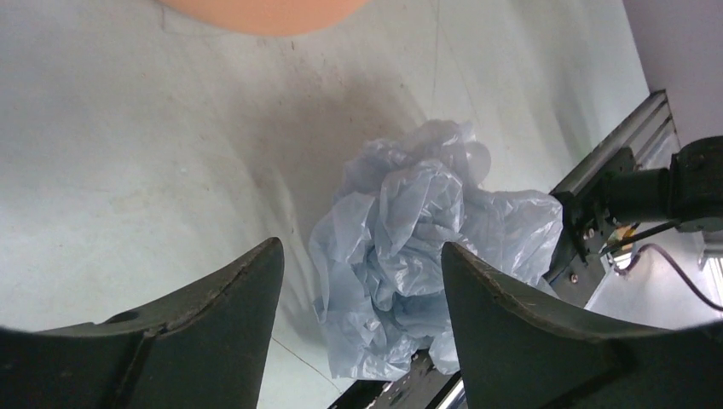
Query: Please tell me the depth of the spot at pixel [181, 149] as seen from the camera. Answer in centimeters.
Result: That's 20.0 centimetres.
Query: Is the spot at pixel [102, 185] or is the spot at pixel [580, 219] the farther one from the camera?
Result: The spot at pixel [580, 219] lies farther out.
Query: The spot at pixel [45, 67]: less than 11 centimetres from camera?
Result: No.
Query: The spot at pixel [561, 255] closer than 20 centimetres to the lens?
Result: No.
